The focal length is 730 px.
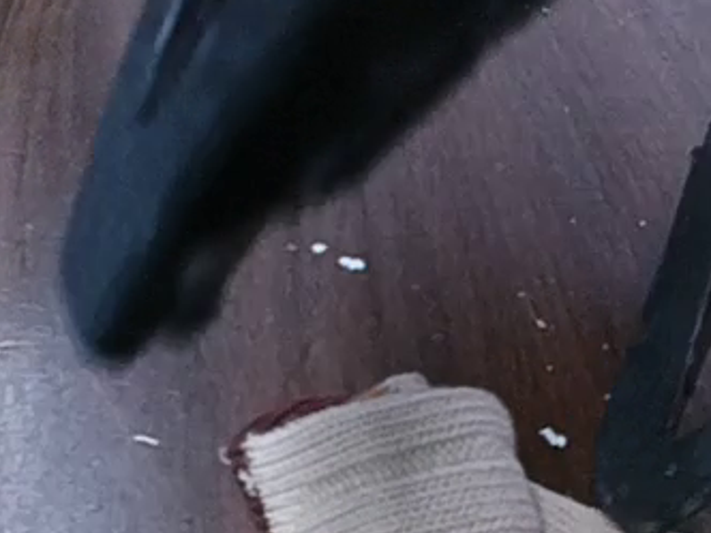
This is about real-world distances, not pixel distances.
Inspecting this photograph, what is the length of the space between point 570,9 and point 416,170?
0.287ft

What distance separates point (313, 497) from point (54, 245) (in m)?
0.080

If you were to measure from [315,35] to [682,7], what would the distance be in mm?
221

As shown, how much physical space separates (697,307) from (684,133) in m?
0.084

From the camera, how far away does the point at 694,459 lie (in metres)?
0.099

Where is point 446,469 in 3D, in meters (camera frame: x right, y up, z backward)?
(0.011, -0.025, -0.085)

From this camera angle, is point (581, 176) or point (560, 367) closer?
point (560, 367)

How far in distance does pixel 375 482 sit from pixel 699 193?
7.9 centimetres

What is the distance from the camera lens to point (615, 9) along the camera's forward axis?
0.673 ft

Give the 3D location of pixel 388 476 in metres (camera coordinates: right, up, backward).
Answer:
(0.004, -0.025, -0.086)

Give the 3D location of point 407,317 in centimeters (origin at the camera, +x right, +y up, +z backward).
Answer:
(1.0, -1.0, -13.5)

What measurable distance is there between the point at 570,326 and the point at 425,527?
0.225ft

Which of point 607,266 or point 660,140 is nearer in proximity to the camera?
point 607,266

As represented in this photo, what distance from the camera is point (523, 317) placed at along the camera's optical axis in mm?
138

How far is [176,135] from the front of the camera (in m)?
0.042

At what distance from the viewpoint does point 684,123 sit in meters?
0.179

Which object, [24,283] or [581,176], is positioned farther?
[581,176]

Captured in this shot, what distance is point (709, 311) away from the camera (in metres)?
0.111

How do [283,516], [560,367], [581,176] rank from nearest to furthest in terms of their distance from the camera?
[283,516]
[560,367]
[581,176]

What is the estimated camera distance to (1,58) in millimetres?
165

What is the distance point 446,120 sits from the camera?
0.166 meters

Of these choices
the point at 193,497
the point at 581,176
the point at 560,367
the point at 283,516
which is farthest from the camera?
the point at 581,176

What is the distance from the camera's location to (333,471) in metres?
0.088
